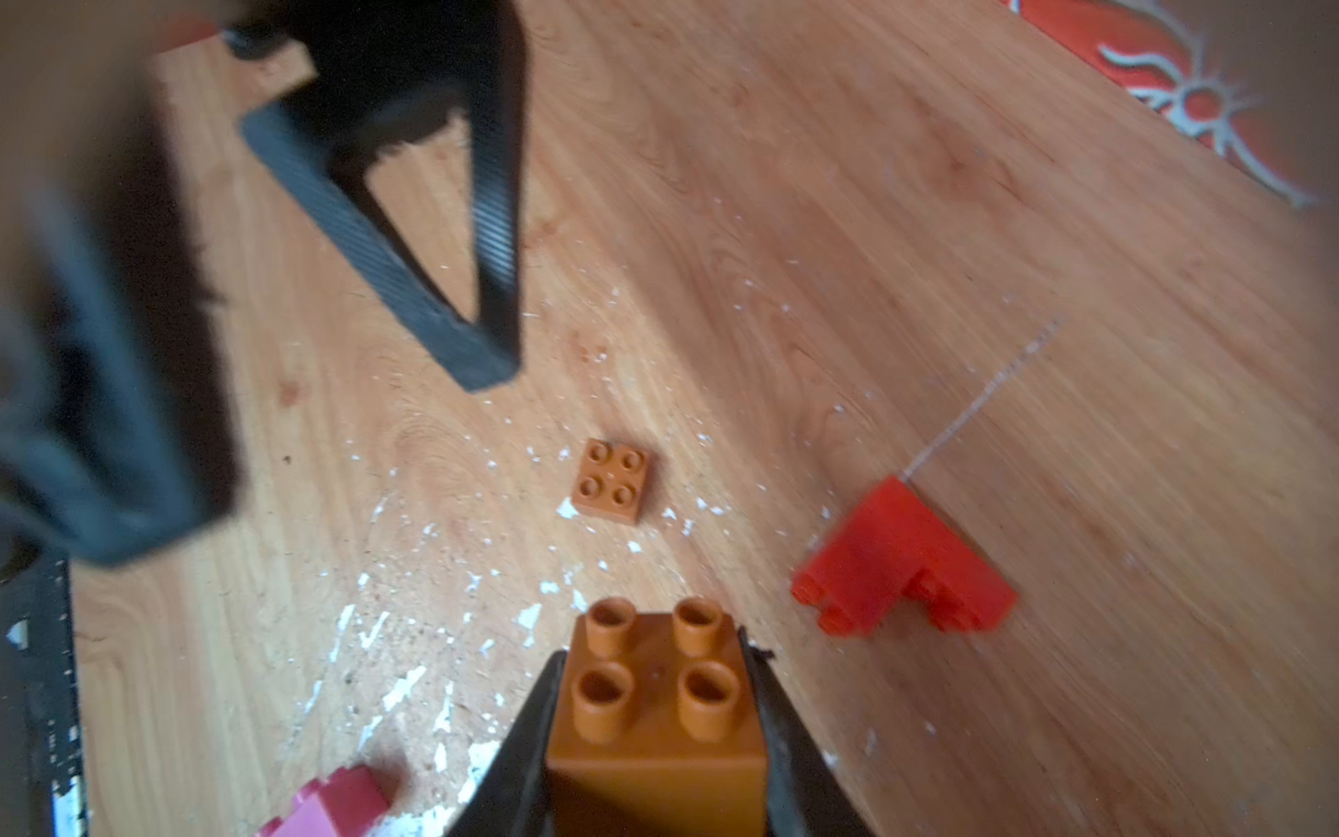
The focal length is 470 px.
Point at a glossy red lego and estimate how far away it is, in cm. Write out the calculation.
Pixel: (895, 553)
Endpoints: (860, 634), (956, 535)
Size in pixels = √((956 − 860)² + (634 − 535)²) = 138 px
True size ≈ 5.8 cm
Depth = focal length × true size / size in pixels = 470 × 5.8 / 138 = 19.8 cm
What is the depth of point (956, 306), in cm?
28.0
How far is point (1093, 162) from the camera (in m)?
0.321
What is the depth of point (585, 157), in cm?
33.0
